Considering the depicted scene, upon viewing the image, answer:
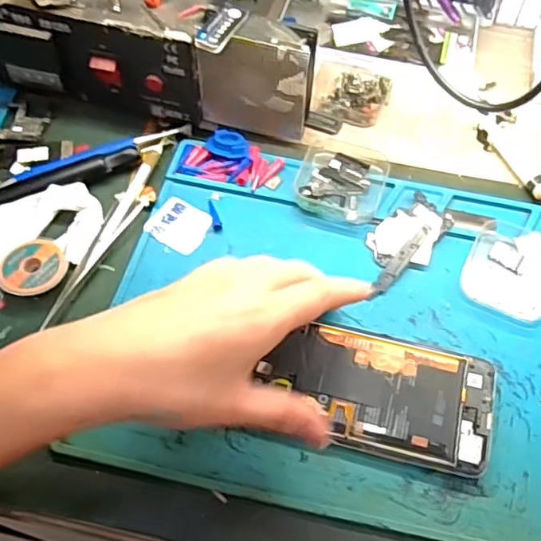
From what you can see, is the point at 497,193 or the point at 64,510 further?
the point at 497,193

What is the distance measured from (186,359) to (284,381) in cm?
9.7

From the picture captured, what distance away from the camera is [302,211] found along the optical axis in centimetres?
42.5

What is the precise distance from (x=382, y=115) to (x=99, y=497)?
35.5 centimetres

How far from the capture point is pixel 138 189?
43.3cm

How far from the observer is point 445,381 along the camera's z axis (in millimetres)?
346

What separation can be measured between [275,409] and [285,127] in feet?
0.783

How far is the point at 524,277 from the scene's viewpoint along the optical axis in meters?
0.389

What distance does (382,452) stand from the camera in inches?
12.83

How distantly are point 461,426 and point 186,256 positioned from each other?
0.703 feet

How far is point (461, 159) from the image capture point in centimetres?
45.8

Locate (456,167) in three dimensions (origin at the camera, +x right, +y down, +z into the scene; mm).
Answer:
(148, -81, 453)

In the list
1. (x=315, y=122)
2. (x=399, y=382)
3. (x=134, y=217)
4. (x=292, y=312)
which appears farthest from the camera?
(x=315, y=122)

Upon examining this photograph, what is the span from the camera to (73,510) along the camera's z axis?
32.7 cm

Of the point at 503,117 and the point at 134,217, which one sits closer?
the point at 134,217

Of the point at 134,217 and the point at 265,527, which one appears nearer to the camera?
the point at 265,527

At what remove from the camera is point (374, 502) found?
0.316m

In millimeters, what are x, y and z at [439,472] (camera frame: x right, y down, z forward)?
(98, 118, 324)

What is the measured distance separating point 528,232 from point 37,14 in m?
0.378

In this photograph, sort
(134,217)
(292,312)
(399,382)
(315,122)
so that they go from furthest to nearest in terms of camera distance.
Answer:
(315,122) → (134,217) → (399,382) → (292,312)

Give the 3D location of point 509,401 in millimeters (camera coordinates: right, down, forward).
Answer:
(149, 81, 347)

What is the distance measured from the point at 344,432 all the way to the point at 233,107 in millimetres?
258

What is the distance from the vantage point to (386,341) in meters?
0.362
